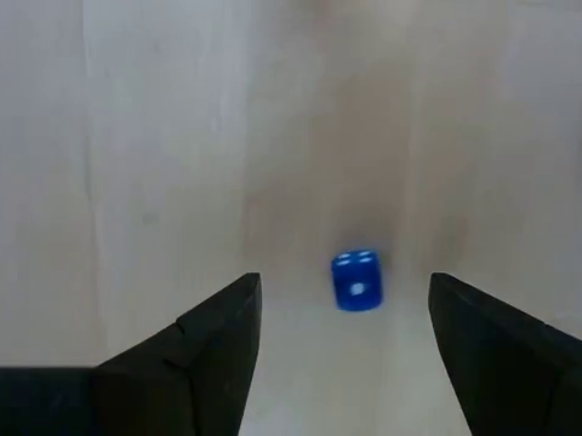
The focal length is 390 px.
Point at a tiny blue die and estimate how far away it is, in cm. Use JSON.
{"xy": [355, 281], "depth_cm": 11.9}
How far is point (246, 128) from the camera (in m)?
0.115
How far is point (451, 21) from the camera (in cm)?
10.7
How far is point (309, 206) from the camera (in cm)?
11.9
